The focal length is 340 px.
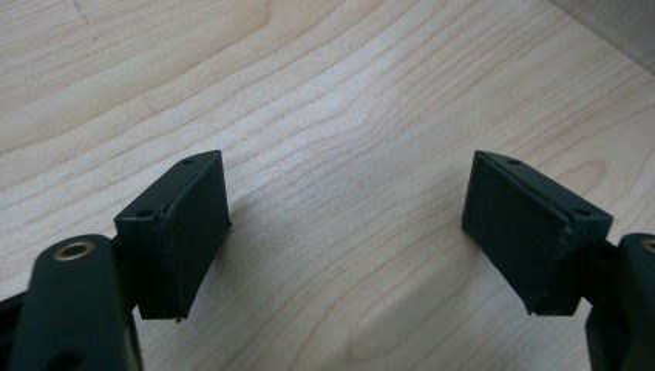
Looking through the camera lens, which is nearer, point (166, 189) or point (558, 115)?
point (166, 189)

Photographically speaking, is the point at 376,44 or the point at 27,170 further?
the point at 376,44

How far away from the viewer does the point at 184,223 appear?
7.3cm

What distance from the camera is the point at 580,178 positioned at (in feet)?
0.371

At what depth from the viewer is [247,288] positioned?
9.7cm

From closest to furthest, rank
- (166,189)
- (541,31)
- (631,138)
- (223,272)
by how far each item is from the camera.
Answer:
1. (166,189)
2. (223,272)
3. (631,138)
4. (541,31)

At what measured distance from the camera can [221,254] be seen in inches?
3.95

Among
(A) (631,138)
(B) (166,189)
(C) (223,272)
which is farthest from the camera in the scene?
(A) (631,138)

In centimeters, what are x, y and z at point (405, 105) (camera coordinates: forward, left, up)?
(12.4, -2.9, 2.9)

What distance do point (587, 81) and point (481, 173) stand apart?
0.085 metres

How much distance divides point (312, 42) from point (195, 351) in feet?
0.381

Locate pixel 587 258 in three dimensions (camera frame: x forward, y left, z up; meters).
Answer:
(0.061, -0.048, -0.013)

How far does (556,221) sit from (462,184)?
0.051 m

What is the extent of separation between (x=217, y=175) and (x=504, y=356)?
0.092 m

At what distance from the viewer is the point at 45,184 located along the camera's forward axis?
0.107 m

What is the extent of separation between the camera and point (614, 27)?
142 millimetres

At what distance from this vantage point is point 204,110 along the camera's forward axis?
0.396 ft

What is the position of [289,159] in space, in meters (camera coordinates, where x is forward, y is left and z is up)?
(0.113, 0.013, 0.009)

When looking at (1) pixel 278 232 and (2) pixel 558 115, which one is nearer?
(1) pixel 278 232

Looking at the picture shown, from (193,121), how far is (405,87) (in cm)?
7.9

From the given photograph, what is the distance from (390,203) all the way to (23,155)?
12.3 centimetres

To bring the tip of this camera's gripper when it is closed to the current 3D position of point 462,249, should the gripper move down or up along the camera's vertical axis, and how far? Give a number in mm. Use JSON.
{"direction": "down", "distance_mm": 24}

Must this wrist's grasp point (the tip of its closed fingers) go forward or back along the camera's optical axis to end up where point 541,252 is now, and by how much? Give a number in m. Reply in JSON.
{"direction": "back", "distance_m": 0.043}

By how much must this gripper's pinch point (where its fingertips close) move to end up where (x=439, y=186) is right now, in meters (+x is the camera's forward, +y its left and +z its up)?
(0.003, -0.032, -0.005)

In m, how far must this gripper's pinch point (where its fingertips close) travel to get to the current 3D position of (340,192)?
0.007

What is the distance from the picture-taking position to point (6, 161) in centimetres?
11.0

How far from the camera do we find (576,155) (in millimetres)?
117
